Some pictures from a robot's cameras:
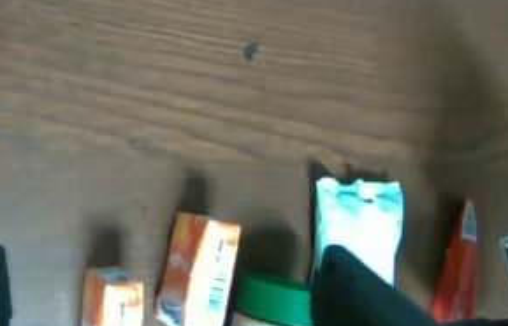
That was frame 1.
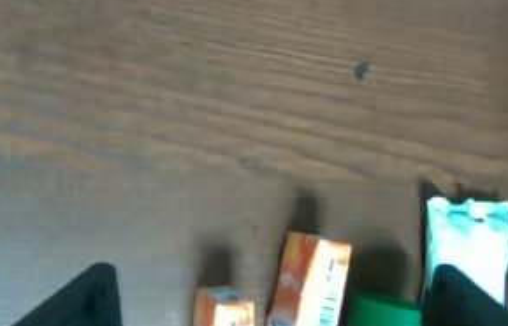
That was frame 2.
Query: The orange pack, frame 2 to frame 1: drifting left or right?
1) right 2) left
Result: 2) left
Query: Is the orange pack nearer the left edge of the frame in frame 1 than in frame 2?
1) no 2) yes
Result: 2) yes
